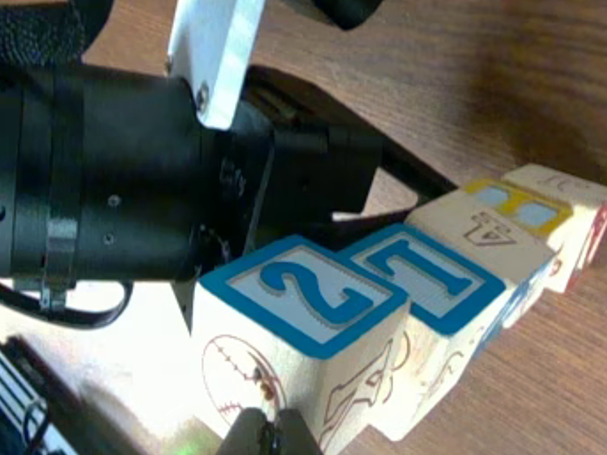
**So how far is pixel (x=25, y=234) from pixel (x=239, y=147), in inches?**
2.0 in

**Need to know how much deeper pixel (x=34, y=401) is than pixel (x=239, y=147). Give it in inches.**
12.5 in

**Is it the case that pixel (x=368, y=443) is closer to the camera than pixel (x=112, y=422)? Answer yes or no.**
yes

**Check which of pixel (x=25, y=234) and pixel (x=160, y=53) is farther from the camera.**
pixel (x=160, y=53)

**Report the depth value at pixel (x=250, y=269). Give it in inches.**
4.3 in

